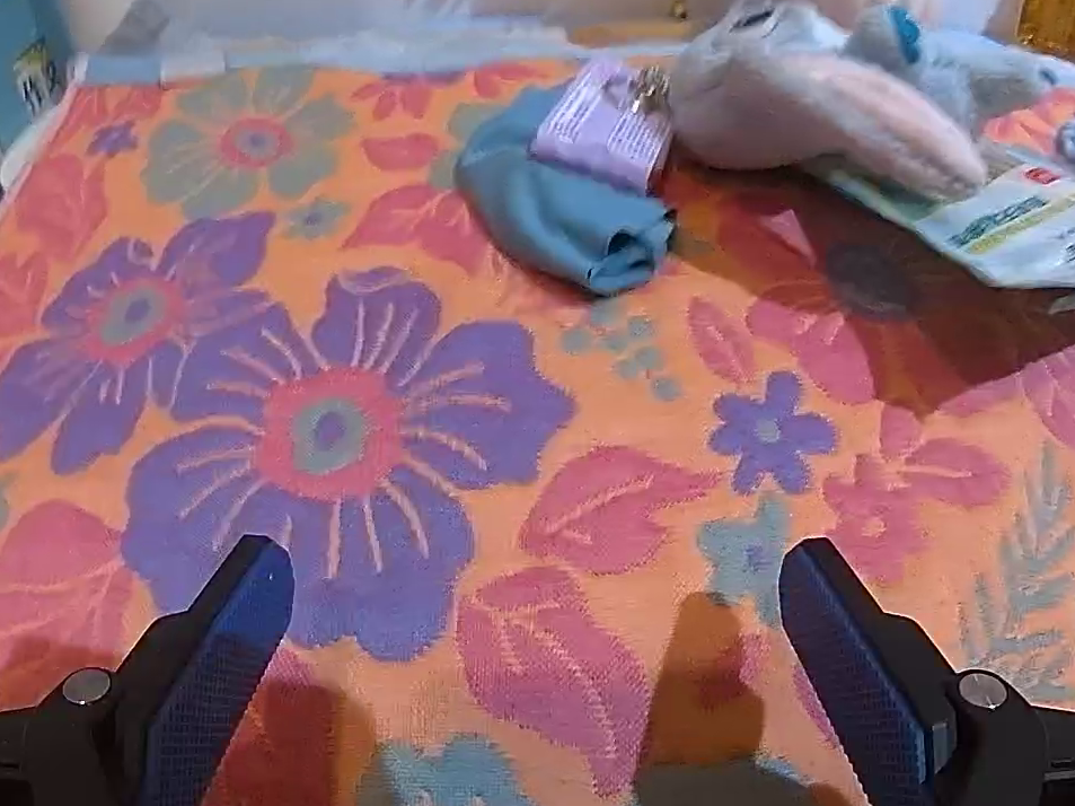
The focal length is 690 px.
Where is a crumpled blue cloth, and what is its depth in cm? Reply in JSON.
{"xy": [561, 212], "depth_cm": 19.9}
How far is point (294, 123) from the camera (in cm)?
27.5
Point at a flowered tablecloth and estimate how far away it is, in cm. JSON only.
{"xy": [335, 415], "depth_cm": 16.8}
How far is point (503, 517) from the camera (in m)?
0.146
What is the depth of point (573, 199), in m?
0.201
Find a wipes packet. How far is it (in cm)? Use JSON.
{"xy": [1057, 224], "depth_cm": 15.1}
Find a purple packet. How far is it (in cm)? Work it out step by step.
Position in the image: (611, 122)
Endpoints: (556, 103), (669, 143)
Size in the image = sqrt((669 - 556)**2 + (143 - 103)**2) = 120 px
True size ~ 4.0 cm
Distance from the camera = focal length * true size / size in the image = 690 * 4.0 / 120 = 23.0 cm
